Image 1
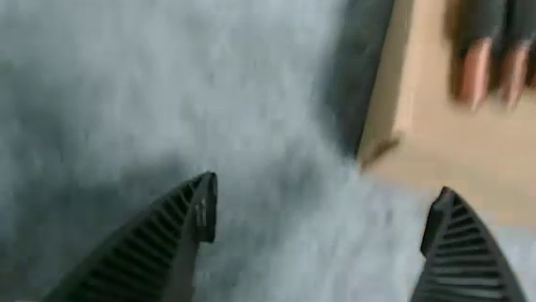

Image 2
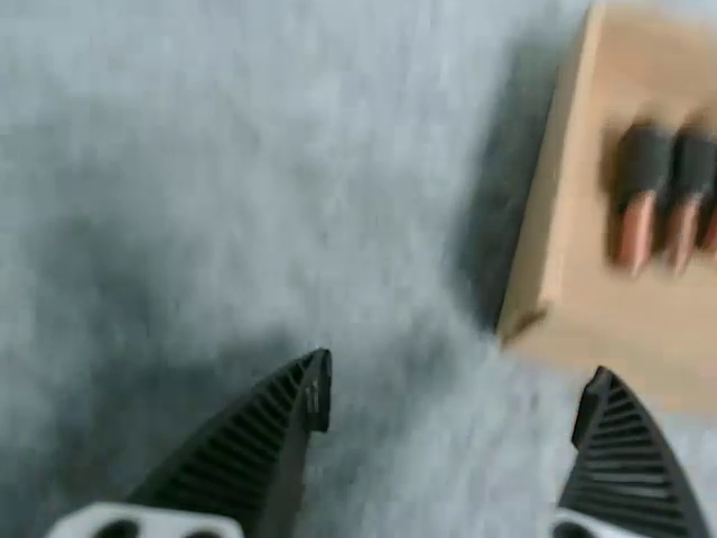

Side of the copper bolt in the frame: right.
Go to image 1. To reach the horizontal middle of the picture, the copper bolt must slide left.
